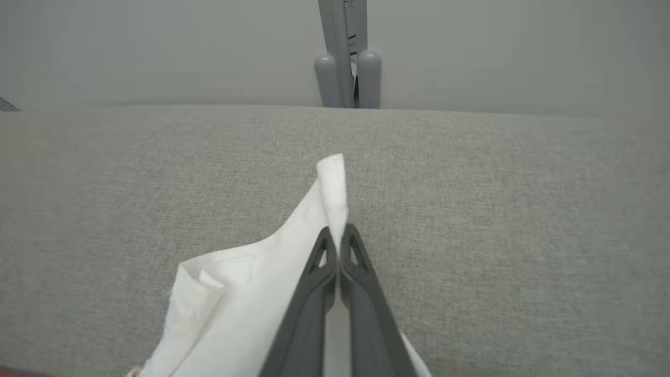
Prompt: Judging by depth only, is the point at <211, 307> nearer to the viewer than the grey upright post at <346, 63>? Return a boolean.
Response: true

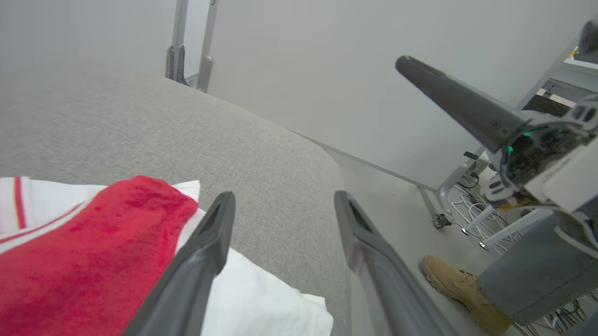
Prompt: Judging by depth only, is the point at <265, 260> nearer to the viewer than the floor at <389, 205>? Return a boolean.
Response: true

